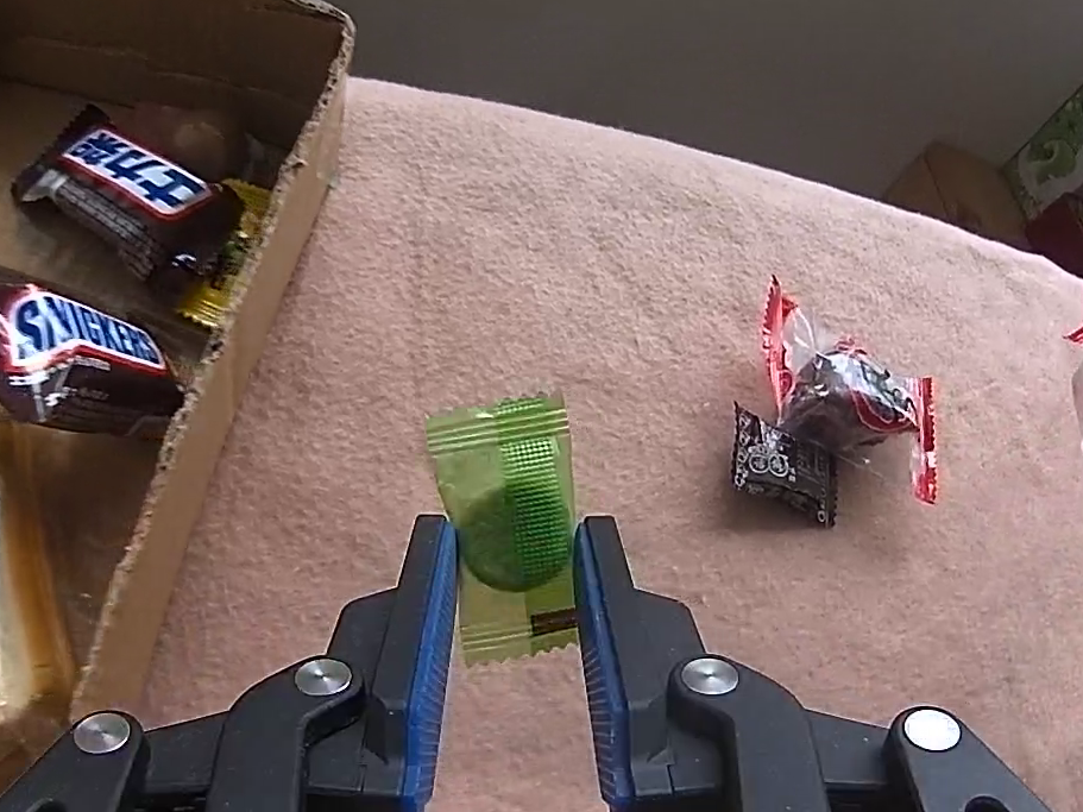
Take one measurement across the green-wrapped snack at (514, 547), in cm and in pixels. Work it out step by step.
Physical size ≈ 4.5 cm
Endpoints: (492, 403), (531, 655)
Size in the image = sqrt((531 - 492)^2 + (655 - 403)^2) = 255 px
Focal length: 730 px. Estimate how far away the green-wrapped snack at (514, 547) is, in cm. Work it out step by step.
Depth = focal length * physical size / size in the image = 730 * 4.5 / 255 = 12.9 cm
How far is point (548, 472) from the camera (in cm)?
12.2
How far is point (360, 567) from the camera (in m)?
0.182
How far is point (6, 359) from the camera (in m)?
0.119
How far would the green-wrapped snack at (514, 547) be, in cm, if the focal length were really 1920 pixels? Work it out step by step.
Depth = focal length * physical size / size in the image = 1920 * 4.5 / 255 = 33.9 cm
